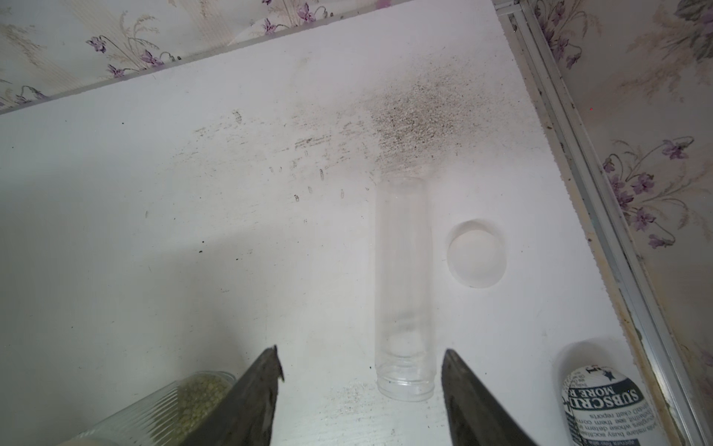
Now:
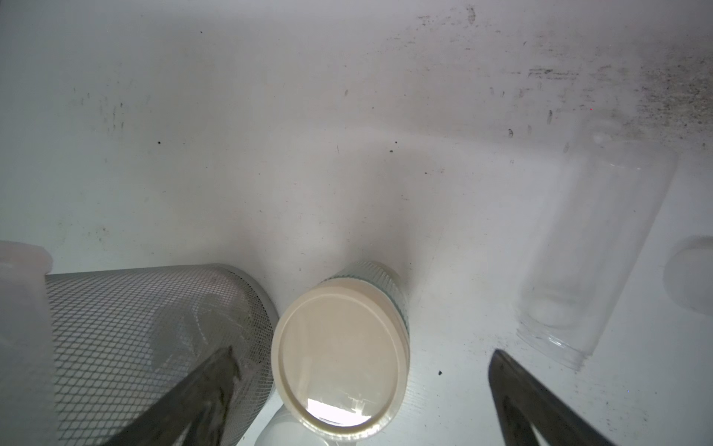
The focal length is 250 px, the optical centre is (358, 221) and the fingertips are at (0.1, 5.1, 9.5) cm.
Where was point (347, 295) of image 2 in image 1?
out of view
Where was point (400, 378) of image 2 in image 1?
out of view
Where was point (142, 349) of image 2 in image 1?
out of view
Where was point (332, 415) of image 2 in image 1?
out of view
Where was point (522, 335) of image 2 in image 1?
[376, 378]
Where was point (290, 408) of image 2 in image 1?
out of view
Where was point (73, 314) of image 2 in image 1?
out of view
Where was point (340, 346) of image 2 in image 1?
out of view
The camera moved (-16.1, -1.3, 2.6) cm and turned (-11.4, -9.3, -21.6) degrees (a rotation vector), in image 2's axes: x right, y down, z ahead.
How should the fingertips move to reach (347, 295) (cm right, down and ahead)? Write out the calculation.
Match in image 1: out of view, so can't triangulate
Depth ≈ 13.7 cm
Right of the camera ≈ -0.6 cm
Down from the camera ≈ 3.8 cm
From the fingertips = (right, down, depth) - fingertips = (-0.6, 3.8, 13.7) - (0.1, 5.1, 9.5) = (-0.7, -1.3, 4.2) cm
If I closed now, would that point be between the fingertips? no
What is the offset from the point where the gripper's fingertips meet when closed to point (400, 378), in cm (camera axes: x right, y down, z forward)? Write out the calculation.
Match in image 1: out of view, so can't triangulate
Depth ≈ 13.2 cm
Right of the camera ≈ 2.2 cm
Down from the camera ≈ 7.7 cm
From the fingertips = (right, down, depth) - fingertips = (2.2, 7.7, 13.2) - (0.1, 5.1, 9.5) = (2.1, 2.6, 3.7) cm
If I closed now, would that point be between the fingertips? no
